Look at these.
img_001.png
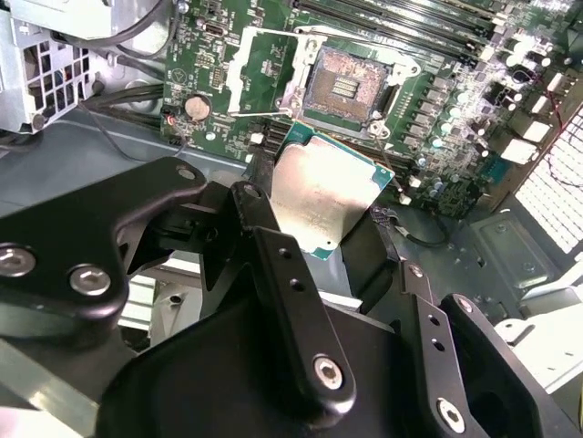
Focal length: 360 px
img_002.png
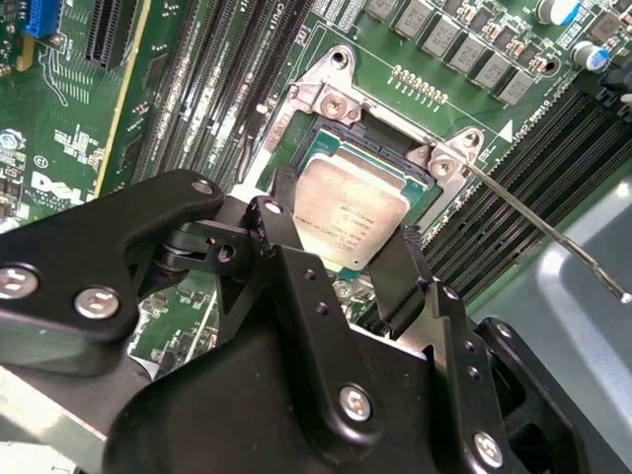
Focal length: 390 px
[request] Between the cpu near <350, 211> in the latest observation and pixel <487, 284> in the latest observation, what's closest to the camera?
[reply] The cpu near <350, 211> in the latest observation.
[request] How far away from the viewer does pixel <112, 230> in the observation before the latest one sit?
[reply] 74 millimetres.
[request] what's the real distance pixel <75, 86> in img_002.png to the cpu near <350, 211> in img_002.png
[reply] 105 millimetres.
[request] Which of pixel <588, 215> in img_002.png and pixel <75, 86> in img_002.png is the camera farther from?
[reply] Pixel <588, 215> in img_002.png.
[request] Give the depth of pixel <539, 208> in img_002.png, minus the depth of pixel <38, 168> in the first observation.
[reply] -94 millimetres.
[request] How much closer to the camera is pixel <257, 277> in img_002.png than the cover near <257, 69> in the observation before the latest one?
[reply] 191 millimetres.
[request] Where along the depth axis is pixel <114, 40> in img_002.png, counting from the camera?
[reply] 116 millimetres.
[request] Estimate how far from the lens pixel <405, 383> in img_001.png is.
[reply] 78 millimetres.
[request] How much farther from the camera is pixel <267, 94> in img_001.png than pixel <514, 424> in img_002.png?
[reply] 202 millimetres.
